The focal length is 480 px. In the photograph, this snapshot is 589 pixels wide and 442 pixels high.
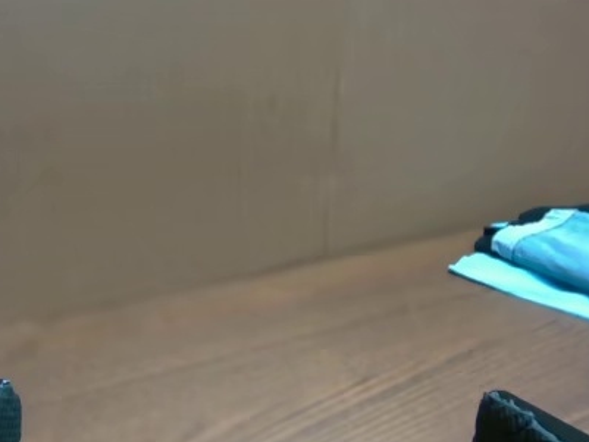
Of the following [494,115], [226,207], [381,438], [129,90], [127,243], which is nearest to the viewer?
[381,438]

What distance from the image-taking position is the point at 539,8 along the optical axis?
752 mm

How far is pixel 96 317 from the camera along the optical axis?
1.945 feet

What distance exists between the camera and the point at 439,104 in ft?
2.433

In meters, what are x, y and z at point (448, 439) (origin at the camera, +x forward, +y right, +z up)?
(0.434, 0.138, -0.197)

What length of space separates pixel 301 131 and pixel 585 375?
16.89 inches

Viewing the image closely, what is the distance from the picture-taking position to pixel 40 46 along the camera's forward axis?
1.529ft

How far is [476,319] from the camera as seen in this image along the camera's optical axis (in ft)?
2.010

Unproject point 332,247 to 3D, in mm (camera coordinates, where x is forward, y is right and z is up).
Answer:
(760, 58, -42)

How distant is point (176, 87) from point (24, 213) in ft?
0.752

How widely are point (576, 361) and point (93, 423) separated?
513 millimetres

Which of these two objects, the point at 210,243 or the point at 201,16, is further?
the point at 210,243

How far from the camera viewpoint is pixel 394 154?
741 mm

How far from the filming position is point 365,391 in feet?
1.602

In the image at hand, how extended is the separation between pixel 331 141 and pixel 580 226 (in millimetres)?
396

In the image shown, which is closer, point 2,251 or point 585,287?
point 2,251

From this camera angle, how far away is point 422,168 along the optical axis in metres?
0.779

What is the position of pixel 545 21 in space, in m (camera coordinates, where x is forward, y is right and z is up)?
(0.769, 0.380, 0.303)

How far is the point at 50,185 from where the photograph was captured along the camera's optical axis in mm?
525

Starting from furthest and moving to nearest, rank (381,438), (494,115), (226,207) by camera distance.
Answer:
1. (494,115)
2. (226,207)
3. (381,438)

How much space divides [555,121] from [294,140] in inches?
20.18

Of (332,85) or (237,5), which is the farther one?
(332,85)

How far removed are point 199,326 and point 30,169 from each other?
0.881 feet
